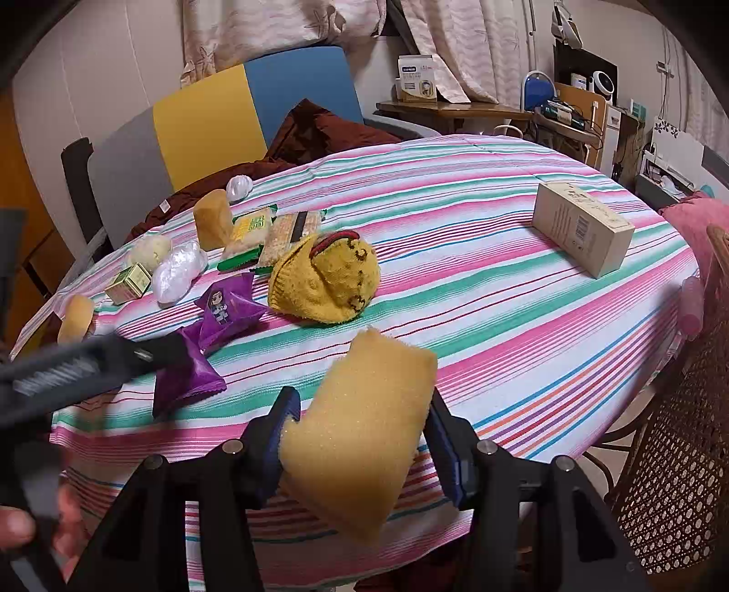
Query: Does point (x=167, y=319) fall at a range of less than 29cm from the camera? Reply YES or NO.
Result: YES
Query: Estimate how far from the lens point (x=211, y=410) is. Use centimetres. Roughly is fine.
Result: 15cm
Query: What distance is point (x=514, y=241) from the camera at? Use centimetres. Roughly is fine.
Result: 22cm
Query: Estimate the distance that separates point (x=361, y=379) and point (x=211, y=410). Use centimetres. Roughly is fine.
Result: 11cm
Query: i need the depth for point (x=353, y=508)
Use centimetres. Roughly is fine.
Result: 8cm
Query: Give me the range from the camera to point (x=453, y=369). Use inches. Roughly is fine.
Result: 6in
